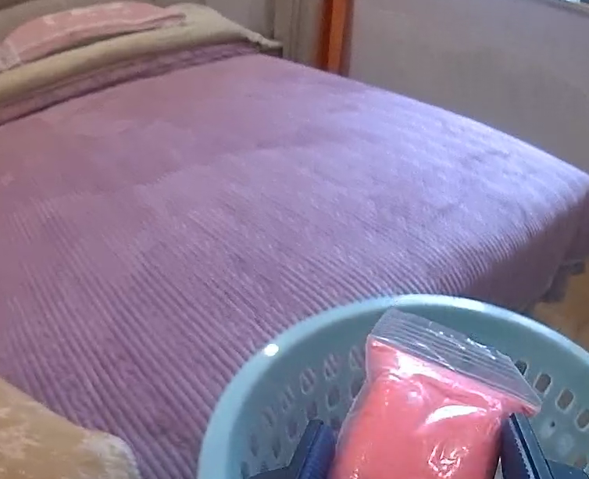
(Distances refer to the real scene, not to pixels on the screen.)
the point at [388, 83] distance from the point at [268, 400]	84 in
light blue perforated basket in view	yep
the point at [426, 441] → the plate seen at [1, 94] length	no plate in this image
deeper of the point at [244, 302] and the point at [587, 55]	the point at [587, 55]
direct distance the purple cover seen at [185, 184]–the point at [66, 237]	9 in
